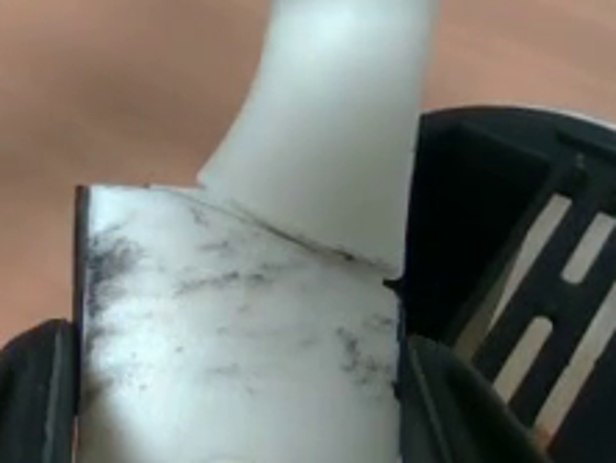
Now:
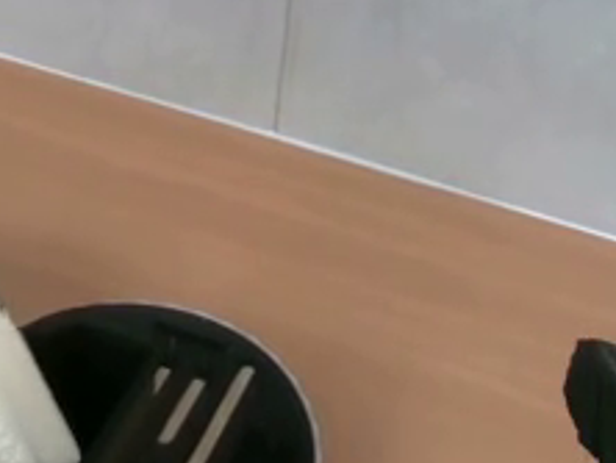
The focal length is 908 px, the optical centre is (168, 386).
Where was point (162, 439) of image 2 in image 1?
[567, 278]
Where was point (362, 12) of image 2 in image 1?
out of view
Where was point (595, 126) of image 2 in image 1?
out of view
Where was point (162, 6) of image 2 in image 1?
out of view
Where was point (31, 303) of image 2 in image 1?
hidden
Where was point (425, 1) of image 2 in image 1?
out of view
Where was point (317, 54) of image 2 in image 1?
out of view
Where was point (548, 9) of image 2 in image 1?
out of view
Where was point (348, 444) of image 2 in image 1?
out of view
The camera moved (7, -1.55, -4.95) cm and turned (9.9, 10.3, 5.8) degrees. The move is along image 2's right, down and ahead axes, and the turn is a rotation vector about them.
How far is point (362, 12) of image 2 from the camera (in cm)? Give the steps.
In image 1: out of view, so can't triangulate
Estimated depth ≈ 65.1 cm
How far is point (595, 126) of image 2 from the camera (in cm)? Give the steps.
In image 1: out of view, so can't triangulate
Estimated depth ≈ 62.1 cm
